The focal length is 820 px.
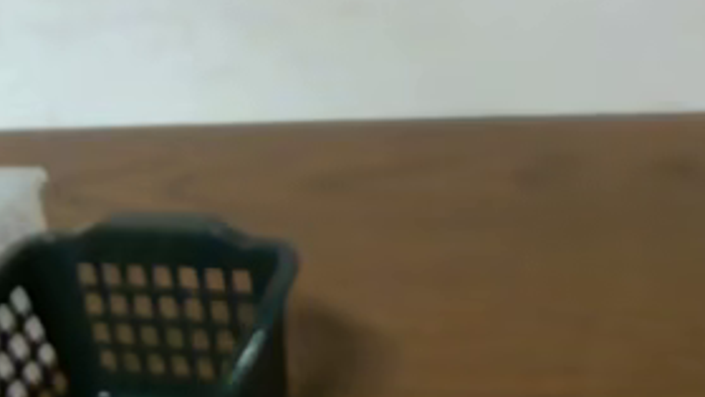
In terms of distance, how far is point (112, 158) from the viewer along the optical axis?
2.058 feet

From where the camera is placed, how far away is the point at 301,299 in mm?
436

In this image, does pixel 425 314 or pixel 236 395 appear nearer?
pixel 236 395

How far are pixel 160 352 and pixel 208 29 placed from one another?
1.037 feet

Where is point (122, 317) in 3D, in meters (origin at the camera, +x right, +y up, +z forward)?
(-0.101, -0.053, 0.358)

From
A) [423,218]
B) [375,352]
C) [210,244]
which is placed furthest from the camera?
[423,218]

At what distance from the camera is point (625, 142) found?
0.560 meters

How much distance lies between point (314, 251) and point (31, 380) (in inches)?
7.01

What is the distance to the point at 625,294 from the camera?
412mm

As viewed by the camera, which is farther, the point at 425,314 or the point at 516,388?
the point at 425,314

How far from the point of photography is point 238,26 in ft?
2.000

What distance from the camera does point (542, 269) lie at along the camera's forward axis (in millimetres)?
440

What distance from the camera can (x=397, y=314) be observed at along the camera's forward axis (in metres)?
0.416

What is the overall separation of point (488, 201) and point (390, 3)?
165mm

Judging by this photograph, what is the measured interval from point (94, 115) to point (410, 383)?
0.407 m

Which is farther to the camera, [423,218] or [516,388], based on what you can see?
[423,218]

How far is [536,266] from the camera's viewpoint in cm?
44.3

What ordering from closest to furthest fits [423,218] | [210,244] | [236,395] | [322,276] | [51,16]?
[236,395], [210,244], [322,276], [423,218], [51,16]

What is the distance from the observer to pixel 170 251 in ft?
1.097

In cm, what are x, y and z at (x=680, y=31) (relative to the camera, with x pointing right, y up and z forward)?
(22.0, 11.0, 56.1)

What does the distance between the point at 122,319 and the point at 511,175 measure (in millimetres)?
280

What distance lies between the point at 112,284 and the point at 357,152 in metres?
0.259

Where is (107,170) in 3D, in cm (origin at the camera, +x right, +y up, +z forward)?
(-18.0, 1.9, 60.6)
